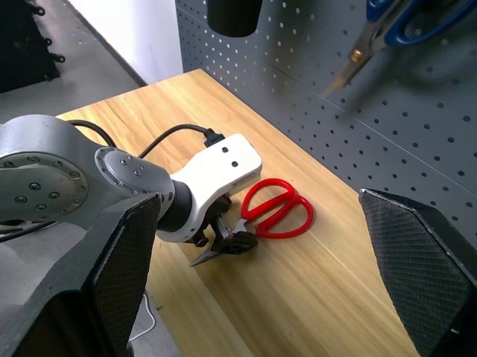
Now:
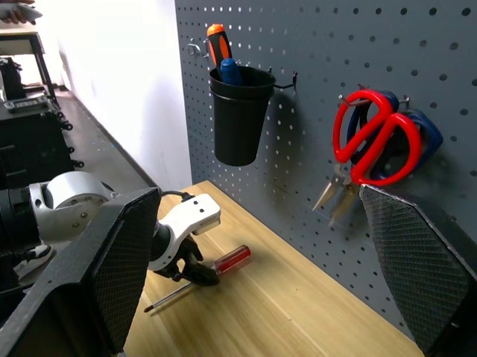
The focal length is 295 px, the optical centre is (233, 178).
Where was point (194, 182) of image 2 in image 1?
[185, 71]
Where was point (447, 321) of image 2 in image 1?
on the gripper
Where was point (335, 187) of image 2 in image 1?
[349, 61]
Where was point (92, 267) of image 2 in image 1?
on the gripper
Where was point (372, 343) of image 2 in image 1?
[363, 230]
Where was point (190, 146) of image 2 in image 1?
[180, 28]
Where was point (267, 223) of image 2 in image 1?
[265, 114]
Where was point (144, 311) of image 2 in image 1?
hidden
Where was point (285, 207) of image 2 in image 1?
[285, 94]
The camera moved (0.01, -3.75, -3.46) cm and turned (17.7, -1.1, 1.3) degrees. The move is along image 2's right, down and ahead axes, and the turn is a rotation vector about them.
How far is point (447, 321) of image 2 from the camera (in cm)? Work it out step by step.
Match in image 1: it moves with the camera, so can't triangulate
Estimated depth ≈ 6.5 cm
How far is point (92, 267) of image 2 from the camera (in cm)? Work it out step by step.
Match in image 1: it moves with the camera, so can't triangulate
Estimated depth ≈ 6.1 cm
